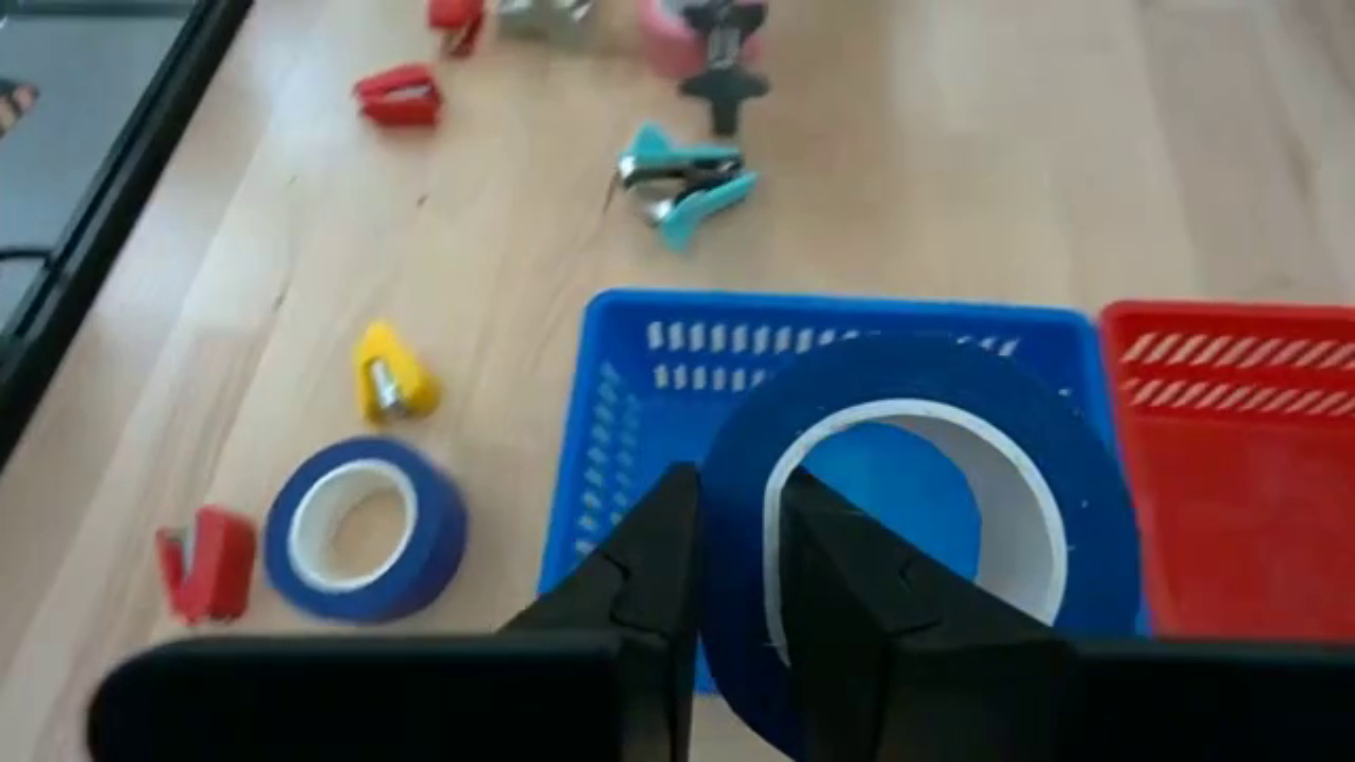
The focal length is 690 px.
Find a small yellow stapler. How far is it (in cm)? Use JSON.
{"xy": [396, 388], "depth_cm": 25.7}
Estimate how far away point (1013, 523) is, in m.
0.107
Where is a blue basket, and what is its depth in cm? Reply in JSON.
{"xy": [680, 348], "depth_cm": 23.2}
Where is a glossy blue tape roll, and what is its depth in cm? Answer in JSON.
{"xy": [360, 466], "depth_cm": 23.5}
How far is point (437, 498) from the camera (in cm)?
23.0
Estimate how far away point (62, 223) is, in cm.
32.2
